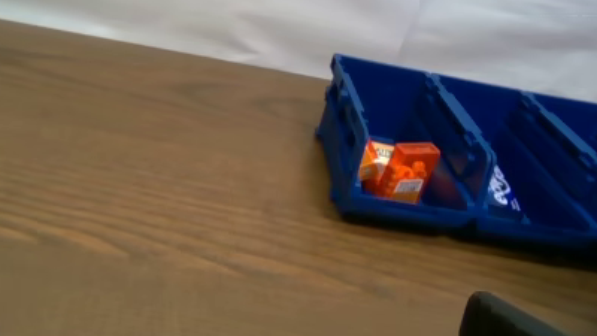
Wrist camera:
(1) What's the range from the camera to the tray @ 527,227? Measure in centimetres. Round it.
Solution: It's roughly 42 centimetres from the lens.
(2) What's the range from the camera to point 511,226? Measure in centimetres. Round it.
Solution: It's roughly 41 centimetres from the lens.
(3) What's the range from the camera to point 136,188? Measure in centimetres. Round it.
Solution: It's roughly 37 centimetres from the lens.
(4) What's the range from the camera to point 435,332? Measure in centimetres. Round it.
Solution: It's roughly 34 centimetres from the lens.
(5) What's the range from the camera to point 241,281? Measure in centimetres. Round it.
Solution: It's roughly 33 centimetres from the lens.
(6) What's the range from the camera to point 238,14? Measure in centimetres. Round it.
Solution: It's roughly 57 centimetres from the lens.
